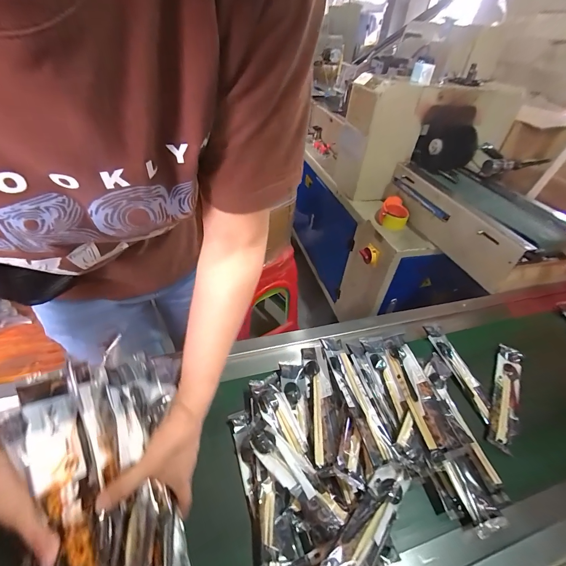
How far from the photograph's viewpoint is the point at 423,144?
1.215 m

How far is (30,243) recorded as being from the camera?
0.808 feet

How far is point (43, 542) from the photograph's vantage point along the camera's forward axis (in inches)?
11.43

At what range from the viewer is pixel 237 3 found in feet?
0.566

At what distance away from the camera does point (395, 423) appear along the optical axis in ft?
1.668

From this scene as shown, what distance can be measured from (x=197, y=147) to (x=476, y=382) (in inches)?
25.62

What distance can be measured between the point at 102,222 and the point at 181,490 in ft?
1.021

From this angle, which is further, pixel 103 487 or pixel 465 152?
pixel 465 152

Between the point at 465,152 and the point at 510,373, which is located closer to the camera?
the point at 510,373

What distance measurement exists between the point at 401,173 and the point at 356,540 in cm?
109.5

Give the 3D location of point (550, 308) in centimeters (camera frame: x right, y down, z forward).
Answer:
(69.1, 6.6, 78.7)

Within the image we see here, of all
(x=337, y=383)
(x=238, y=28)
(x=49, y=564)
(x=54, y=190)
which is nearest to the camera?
(x=238, y=28)

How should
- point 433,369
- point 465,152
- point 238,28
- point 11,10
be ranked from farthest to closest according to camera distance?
point 465,152, point 433,369, point 238,28, point 11,10

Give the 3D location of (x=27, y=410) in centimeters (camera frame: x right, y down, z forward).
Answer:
(-26.7, 13.3, 31.8)

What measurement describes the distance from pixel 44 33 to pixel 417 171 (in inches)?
47.43

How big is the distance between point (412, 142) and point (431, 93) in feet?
0.501

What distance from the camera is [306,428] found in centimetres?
48.4

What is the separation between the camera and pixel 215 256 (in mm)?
346

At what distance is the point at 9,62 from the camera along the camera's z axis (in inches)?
5.47

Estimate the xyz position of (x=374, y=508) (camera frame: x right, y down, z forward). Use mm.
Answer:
(122, 300, 405)

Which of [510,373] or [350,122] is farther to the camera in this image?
[350,122]

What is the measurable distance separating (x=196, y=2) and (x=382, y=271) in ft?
3.110

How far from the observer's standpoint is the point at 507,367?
0.629 meters
